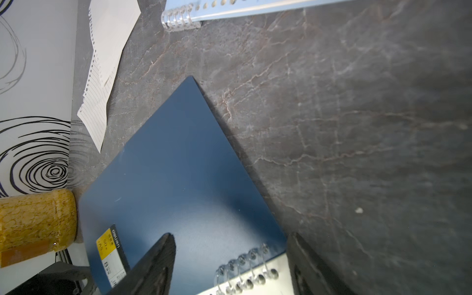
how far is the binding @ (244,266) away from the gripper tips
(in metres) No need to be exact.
0.03 m
